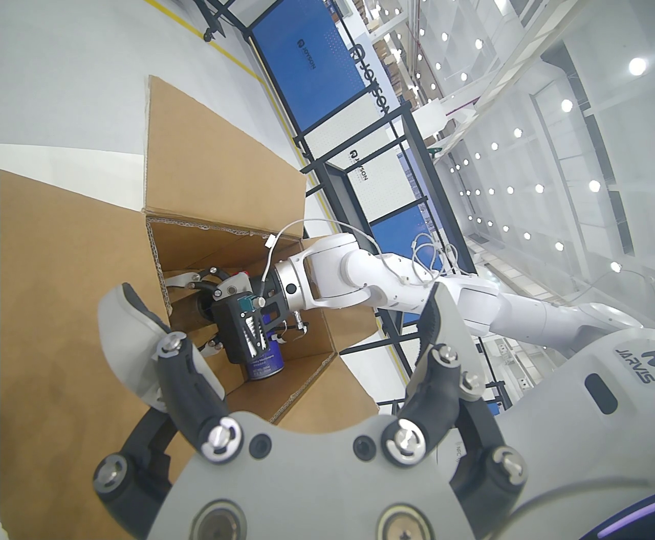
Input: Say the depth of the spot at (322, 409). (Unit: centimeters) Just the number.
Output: 31.7
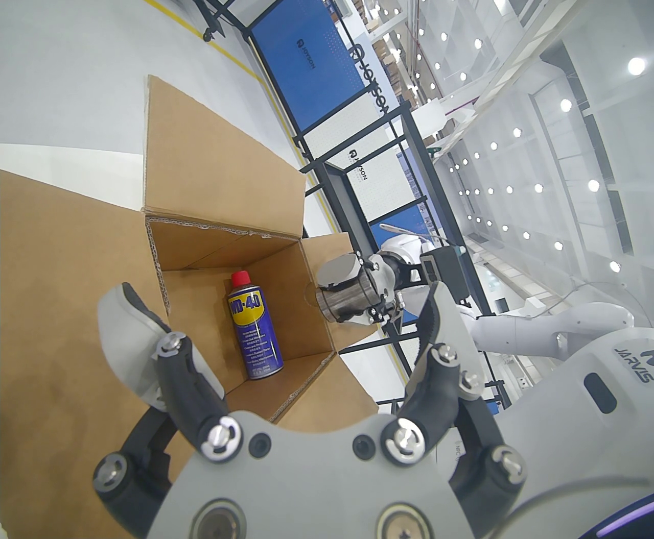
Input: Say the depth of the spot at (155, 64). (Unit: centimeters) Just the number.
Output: 142.0
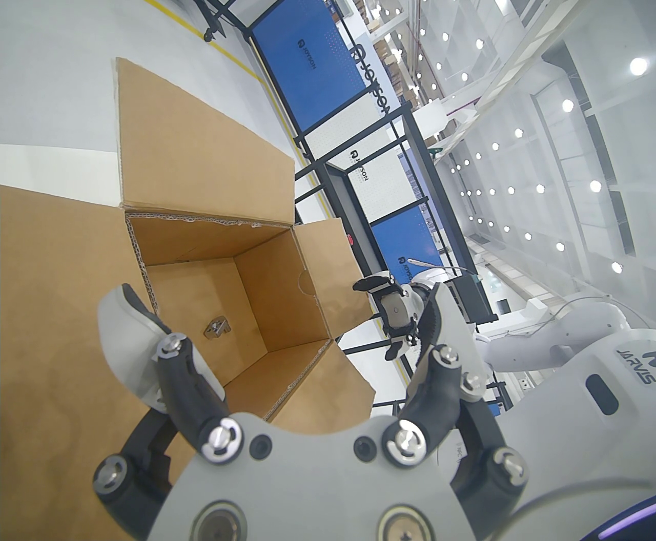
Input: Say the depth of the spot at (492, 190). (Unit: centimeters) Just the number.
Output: 519.0
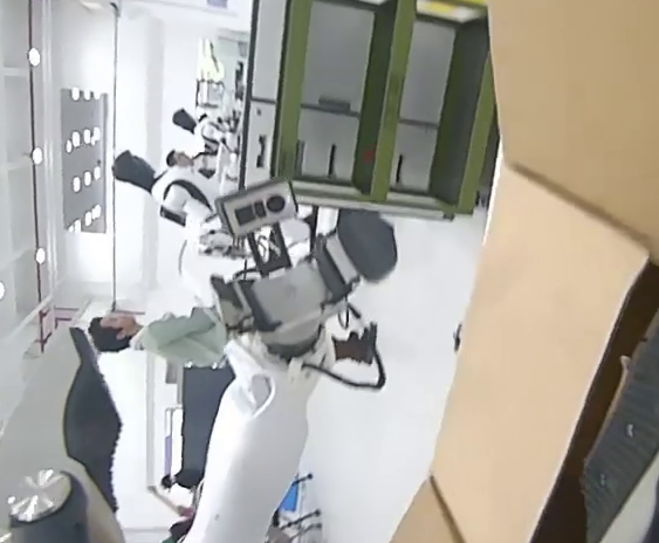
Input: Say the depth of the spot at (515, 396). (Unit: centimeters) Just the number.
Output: 28.3
